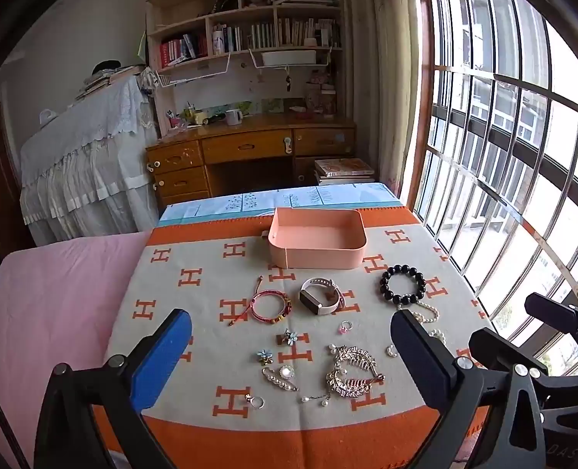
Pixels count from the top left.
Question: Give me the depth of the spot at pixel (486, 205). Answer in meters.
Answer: 1.271 m

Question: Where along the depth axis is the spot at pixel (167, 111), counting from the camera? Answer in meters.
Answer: 1.293 m

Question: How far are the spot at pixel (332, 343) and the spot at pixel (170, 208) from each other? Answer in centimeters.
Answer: 57.8 cm

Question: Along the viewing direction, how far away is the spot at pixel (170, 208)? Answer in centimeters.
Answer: 63.6 cm

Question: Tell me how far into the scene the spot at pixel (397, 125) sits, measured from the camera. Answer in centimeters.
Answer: 72.9 cm

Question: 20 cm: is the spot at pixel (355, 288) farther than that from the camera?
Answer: Yes

